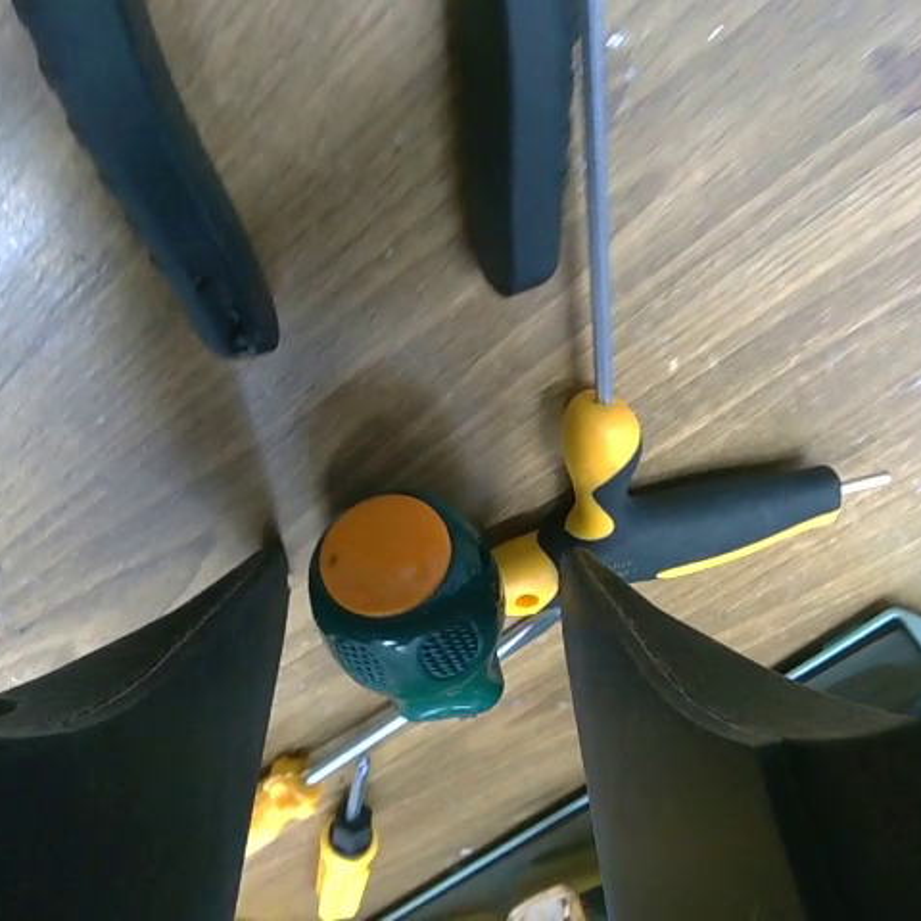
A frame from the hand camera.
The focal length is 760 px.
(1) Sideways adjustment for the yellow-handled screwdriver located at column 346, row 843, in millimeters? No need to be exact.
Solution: Left 28 mm
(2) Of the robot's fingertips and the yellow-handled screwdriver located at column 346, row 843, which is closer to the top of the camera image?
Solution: The robot's fingertips
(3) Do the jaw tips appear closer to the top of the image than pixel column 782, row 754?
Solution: Yes
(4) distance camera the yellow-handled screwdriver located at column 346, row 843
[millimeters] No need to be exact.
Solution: 242 mm
